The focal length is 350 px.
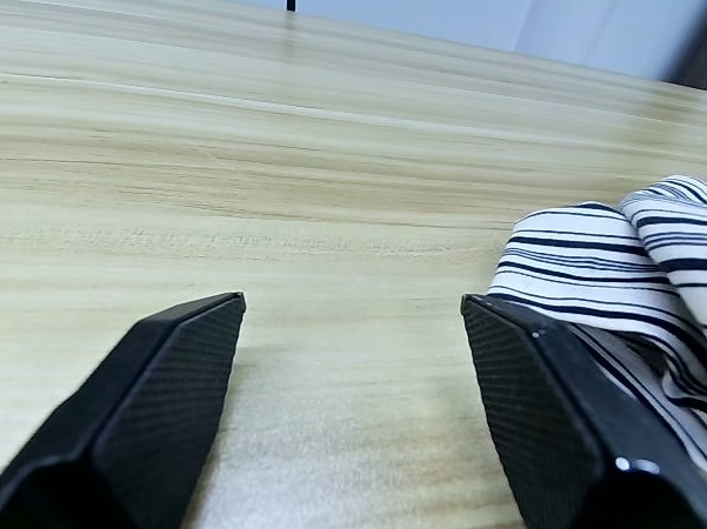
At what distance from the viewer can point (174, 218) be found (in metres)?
0.15

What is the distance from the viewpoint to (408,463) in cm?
8.6

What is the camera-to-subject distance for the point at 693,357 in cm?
10.3

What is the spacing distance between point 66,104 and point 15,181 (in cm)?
7.9

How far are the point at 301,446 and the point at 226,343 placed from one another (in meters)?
0.03

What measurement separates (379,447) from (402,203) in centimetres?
12.4

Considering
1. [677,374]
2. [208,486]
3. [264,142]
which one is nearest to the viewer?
[208,486]

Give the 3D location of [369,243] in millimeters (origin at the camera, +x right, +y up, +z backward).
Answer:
(7, 9, -155)

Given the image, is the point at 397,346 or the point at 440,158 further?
the point at 440,158

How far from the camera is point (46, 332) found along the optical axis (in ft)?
0.33

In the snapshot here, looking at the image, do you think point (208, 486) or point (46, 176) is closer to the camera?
point (208, 486)

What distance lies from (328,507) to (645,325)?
111mm

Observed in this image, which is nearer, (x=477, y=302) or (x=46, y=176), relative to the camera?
(x=477, y=302)

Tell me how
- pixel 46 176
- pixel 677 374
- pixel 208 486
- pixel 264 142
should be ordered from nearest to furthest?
pixel 208 486, pixel 677 374, pixel 46 176, pixel 264 142

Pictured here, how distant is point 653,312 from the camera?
11.4cm

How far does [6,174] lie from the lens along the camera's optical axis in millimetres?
150

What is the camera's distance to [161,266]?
126 millimetres

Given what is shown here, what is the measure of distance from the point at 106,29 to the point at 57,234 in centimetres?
29.2

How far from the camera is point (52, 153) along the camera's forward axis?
6.52 inches

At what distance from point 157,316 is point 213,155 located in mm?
134

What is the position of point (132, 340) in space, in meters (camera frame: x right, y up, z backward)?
(-0.040, -0.014, -0.065)

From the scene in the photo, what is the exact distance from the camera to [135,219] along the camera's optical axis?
14.3 centimetres

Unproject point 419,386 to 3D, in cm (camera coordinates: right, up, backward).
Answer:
(2.0, -3.6, -10.4)
